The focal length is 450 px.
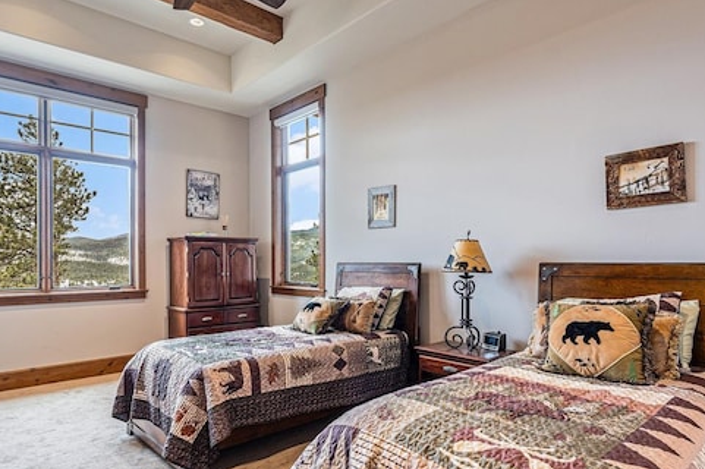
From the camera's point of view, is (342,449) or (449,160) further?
(449,160)

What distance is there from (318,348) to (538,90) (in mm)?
2350

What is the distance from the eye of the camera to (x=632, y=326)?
217 cm

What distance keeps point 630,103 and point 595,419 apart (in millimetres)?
2107

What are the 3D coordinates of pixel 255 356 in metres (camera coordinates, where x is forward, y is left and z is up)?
(2.76, 0.61, -0.77)

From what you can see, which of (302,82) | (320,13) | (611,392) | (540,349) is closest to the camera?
(611,392)

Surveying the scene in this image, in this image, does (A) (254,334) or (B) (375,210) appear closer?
(A) (254,334)

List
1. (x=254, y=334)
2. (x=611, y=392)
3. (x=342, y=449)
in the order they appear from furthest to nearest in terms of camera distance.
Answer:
1. (x=254, y=334)
2. (x=611, y=392)
3. (x=342, y=449)

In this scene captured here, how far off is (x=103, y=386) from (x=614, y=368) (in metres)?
4.36

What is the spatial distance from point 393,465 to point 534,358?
1.41 metres

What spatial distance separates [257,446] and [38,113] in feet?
13.2

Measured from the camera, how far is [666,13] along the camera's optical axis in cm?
278

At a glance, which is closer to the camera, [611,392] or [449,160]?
[611,392]

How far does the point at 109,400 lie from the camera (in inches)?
151

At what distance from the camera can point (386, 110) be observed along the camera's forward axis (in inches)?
170

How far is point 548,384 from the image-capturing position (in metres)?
2.00

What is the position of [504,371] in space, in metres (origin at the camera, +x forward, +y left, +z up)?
(2.22, -0.75, -0.68)

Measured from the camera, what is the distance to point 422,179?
397cm

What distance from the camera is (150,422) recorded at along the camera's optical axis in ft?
9.17

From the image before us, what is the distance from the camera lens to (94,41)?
4225 mm

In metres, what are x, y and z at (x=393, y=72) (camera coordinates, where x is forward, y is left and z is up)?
(4.26, -0.37, 1.48)

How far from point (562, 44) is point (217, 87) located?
353 cm

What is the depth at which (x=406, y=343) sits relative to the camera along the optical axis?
367cm
